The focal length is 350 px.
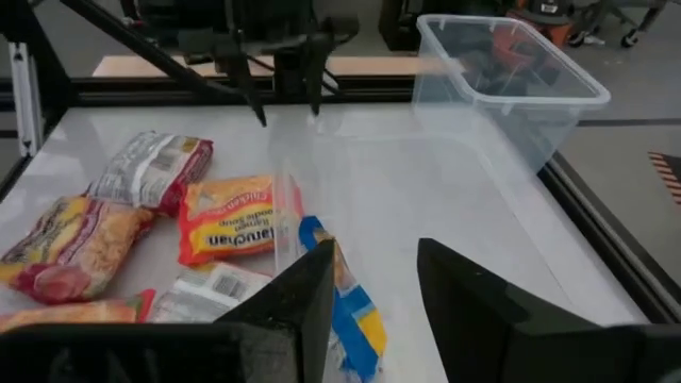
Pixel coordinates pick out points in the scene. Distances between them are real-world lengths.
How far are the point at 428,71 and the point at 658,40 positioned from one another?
4223 mm

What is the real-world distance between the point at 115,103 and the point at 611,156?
2386 millimetres

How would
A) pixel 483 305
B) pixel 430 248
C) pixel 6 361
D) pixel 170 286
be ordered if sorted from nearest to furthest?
pixel 6 361 < pixel 483 305 < pixel 430 248 < pixel 170 286

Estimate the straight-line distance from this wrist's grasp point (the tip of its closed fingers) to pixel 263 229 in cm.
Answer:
27.9

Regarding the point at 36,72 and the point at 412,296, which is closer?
the point at 412,296

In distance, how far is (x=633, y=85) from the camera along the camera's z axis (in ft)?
8.599

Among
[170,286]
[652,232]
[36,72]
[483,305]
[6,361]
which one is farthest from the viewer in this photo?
[652,232]

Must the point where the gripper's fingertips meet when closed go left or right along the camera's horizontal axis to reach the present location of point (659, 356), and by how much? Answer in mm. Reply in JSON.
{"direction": "right", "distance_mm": 22}

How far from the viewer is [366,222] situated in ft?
1.414

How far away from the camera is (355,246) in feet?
1.326

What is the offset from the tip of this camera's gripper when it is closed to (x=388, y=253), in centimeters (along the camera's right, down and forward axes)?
(4.3, 5.3, 29.2)

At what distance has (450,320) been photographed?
0.264ft

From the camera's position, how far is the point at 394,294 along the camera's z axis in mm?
367

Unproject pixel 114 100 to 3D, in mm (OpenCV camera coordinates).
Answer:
(-364, -146, 542)

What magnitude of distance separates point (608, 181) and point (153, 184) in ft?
7.100

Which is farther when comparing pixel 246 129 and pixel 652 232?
pixel 652 232

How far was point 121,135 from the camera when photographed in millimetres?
500

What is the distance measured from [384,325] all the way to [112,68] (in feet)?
2.141

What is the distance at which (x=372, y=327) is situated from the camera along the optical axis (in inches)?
8.81

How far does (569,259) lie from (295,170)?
36.8 centimetres

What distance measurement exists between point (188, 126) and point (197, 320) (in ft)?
1.104

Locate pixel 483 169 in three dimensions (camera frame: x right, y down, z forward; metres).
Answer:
(0.214, -0.034, 0.520)

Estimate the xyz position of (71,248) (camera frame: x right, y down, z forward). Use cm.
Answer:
(-25.5, 5.3, 31.9)

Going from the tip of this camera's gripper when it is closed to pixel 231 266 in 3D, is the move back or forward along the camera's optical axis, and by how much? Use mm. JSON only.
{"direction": "forward", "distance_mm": 228}

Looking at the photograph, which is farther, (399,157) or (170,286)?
(399,157)

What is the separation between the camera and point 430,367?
1.042 ft

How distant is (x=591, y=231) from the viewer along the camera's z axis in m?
0.436
